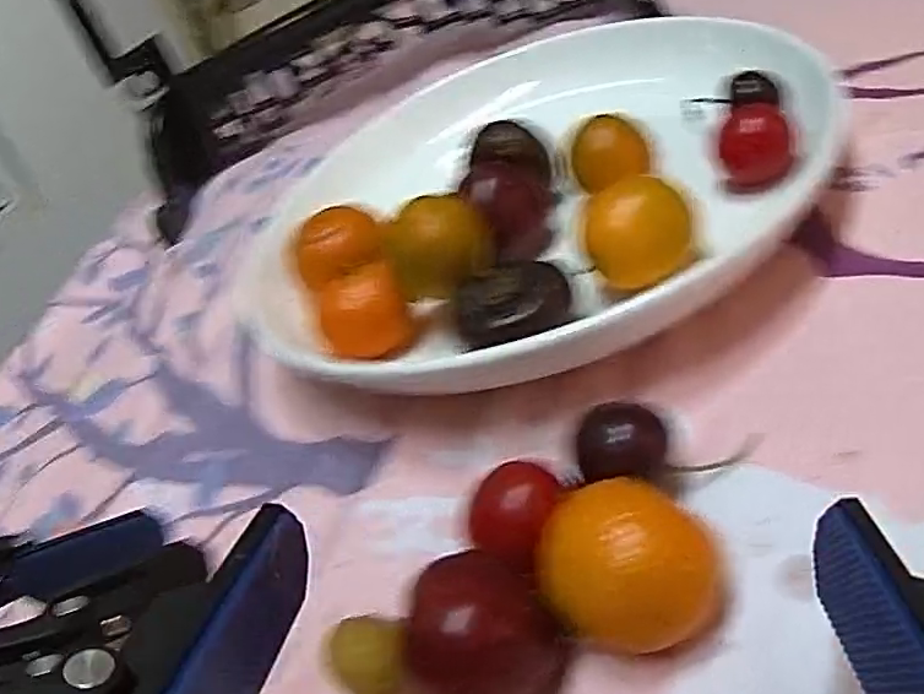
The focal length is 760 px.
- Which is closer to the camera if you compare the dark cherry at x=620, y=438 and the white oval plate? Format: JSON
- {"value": "dark cherry"}
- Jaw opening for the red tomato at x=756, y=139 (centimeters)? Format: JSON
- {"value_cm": 2.7}
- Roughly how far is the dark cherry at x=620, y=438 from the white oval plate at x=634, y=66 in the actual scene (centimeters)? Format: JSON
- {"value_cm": 24.7}
